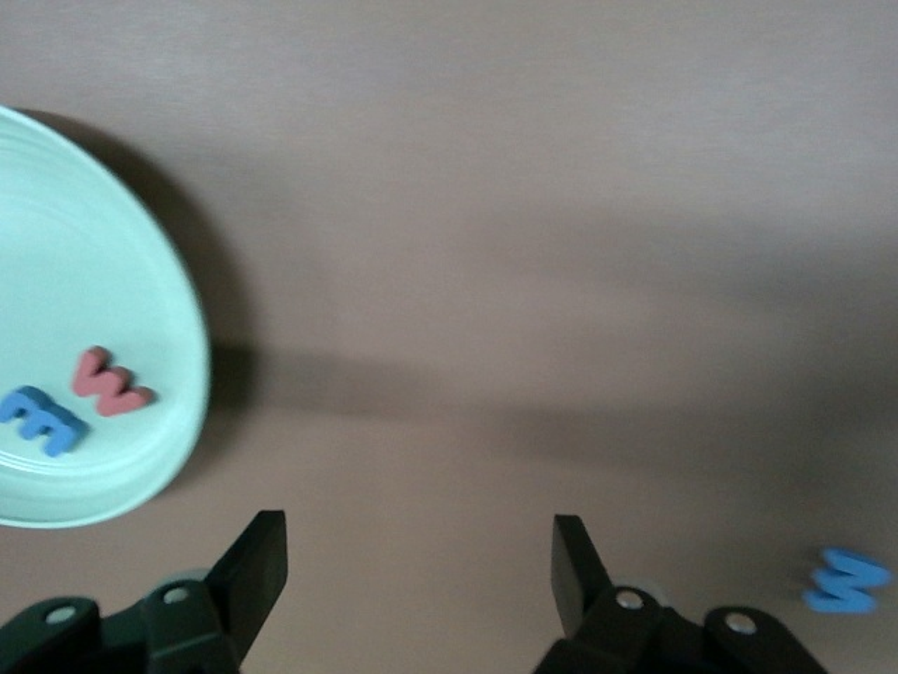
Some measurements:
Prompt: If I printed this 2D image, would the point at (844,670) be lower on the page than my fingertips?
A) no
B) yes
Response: B

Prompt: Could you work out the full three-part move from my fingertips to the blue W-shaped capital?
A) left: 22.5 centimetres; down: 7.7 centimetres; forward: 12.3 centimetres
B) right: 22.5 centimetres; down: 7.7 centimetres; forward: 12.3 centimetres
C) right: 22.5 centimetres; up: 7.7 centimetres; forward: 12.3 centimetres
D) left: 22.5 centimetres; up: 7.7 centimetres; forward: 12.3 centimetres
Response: B

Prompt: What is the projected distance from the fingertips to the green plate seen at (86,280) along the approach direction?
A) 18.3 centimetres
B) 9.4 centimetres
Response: B

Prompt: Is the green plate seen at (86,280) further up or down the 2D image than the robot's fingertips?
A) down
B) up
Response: B

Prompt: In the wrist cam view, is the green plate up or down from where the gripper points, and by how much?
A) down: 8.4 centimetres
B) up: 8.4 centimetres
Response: B

